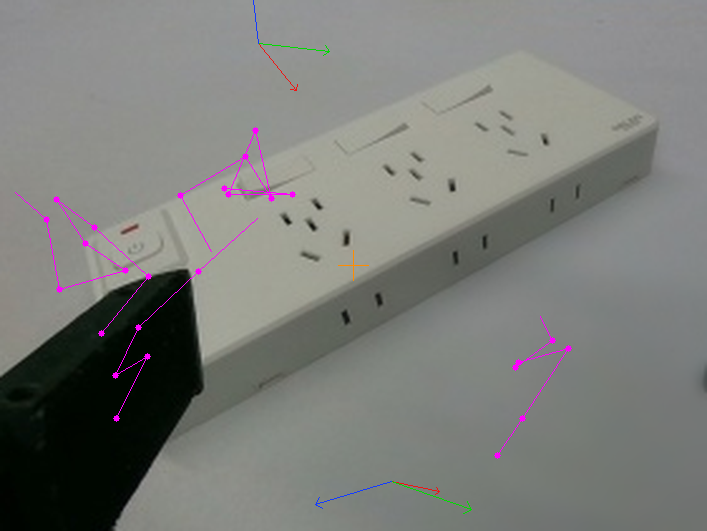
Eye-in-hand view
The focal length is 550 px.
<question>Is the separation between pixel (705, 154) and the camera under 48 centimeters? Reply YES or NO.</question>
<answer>YES.</answer>
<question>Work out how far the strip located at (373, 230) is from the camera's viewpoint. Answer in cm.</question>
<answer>That's 18.8 centimeters.</answer>
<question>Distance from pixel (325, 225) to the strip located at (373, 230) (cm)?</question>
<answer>About 1.8 centimeters, straight-line.</answer>
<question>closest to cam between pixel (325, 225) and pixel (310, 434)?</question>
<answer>Looks like pixel (310, 434).</answer>
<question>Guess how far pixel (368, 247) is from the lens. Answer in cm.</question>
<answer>About 18.3 centimeters from the camera.</answer>
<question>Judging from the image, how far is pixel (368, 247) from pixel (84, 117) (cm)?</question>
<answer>That's roughly 24.9 centimeters.</answer>
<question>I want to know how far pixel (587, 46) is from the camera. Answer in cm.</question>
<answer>I'd say 29.4 centimeters.</answer>
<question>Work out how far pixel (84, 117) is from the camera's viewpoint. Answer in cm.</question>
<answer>I'd say 34.5 centimeters.</answer>
